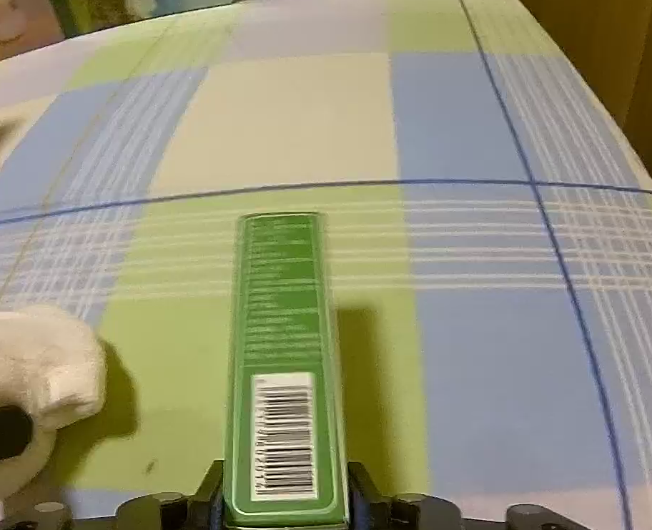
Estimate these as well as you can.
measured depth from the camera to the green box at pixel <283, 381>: 13 cm.
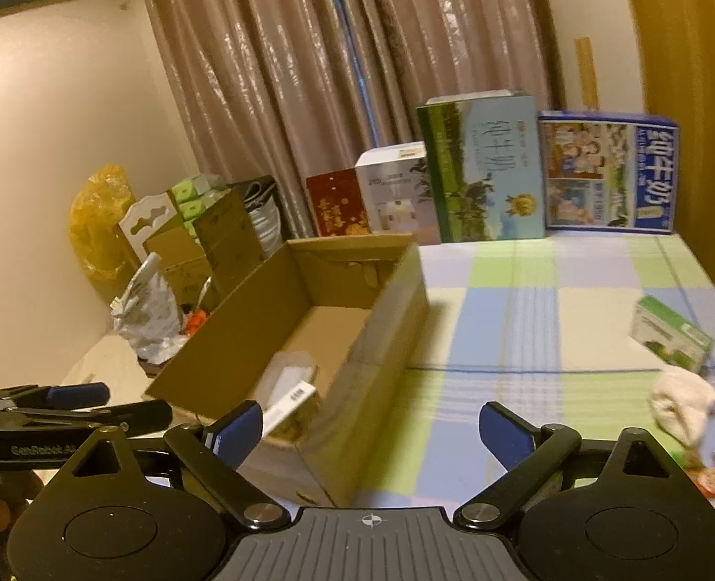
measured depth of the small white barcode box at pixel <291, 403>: 41 cm.
